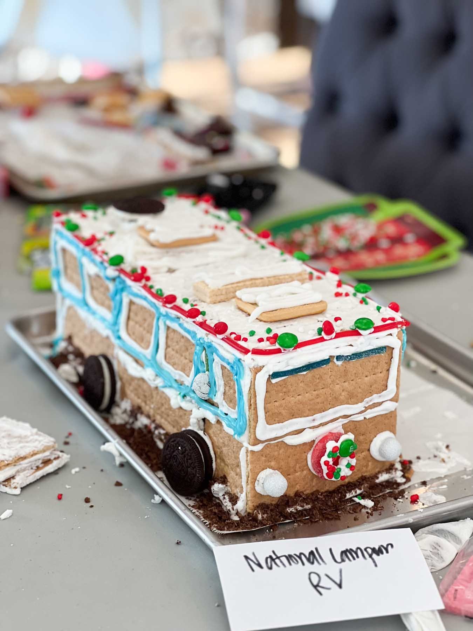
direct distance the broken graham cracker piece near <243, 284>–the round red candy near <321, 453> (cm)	10.8
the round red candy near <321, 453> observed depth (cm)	69.4
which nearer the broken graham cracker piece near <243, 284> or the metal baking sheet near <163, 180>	broken graham cracker piece
